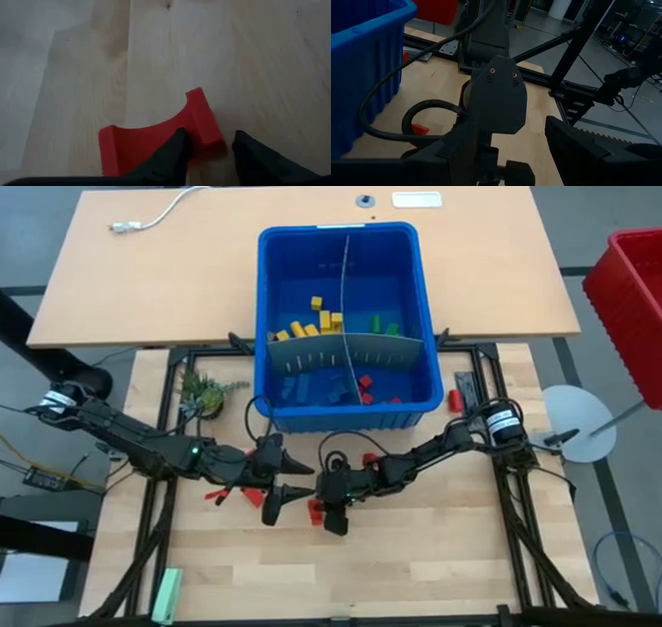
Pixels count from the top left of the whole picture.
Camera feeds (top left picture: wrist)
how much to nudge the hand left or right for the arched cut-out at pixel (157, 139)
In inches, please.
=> left 1.1
